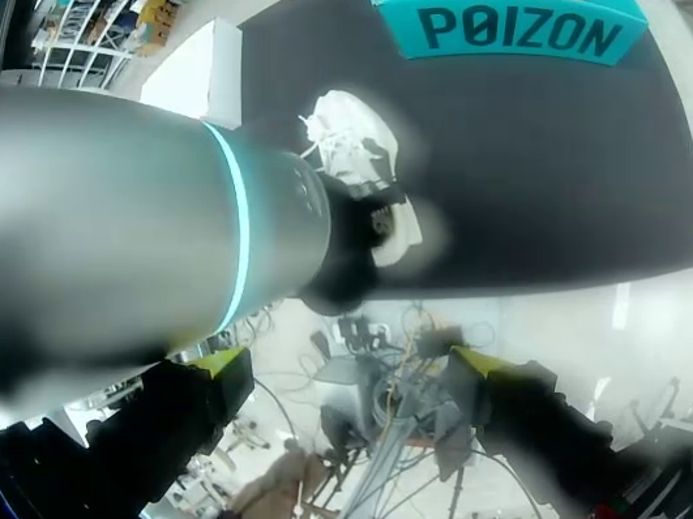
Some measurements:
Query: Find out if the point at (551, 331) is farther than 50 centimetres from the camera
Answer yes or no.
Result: Yes
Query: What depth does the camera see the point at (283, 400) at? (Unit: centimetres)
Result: 173.4 centimetres
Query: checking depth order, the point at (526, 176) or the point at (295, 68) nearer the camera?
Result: The point at (526, 176)
